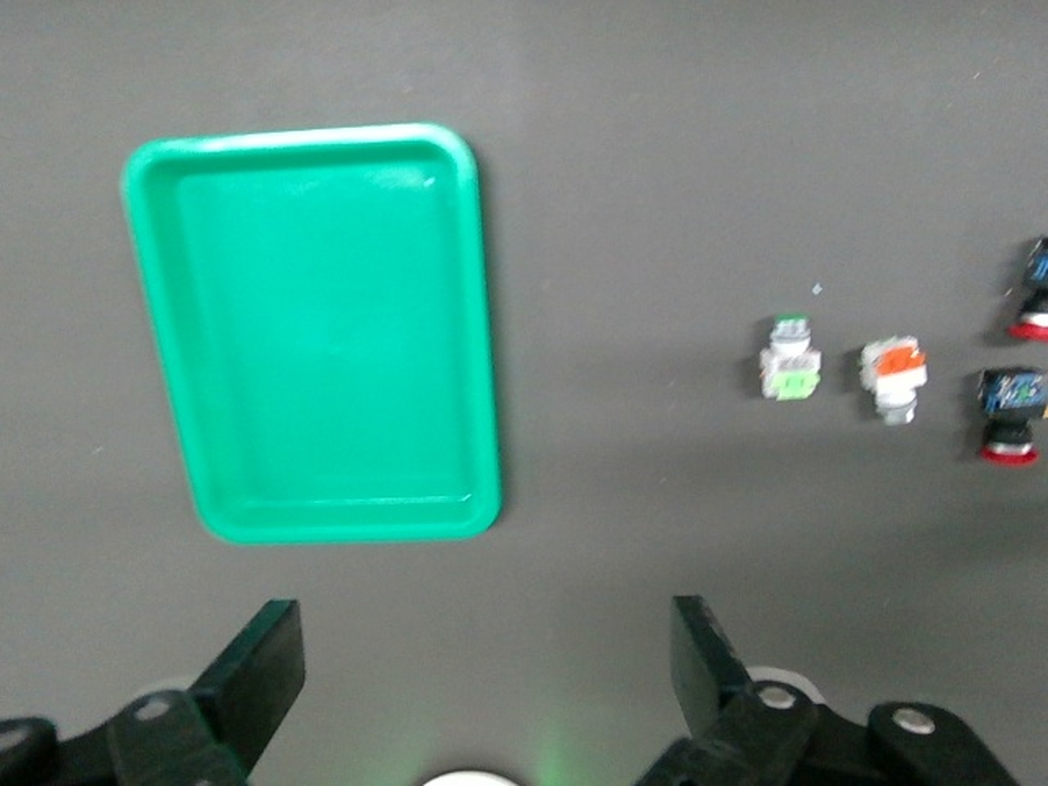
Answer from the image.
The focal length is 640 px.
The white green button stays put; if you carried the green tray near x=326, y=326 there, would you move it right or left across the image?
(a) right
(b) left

a

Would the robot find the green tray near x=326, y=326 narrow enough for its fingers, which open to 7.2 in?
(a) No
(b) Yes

a

